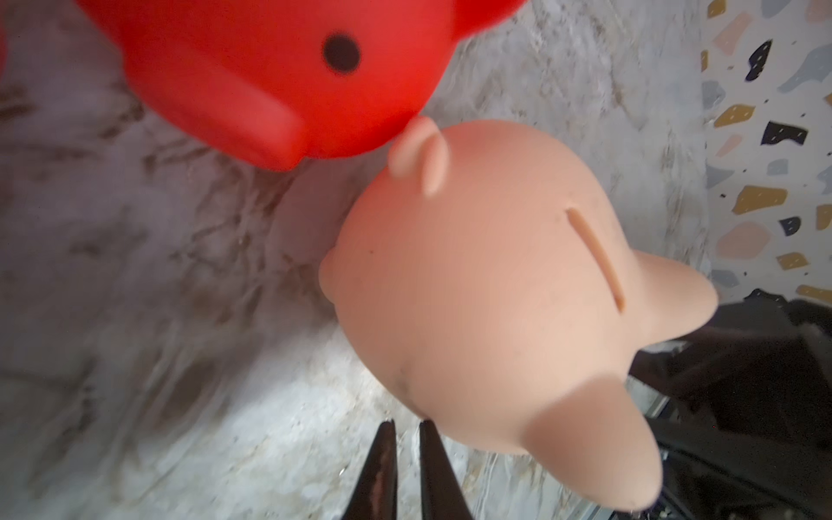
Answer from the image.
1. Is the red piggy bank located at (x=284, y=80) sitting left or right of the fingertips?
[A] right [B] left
B
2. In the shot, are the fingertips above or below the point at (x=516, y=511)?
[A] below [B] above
B
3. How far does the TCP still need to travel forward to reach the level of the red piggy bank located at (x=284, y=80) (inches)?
0.4 inches
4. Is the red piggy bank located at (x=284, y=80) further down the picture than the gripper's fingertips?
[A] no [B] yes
A
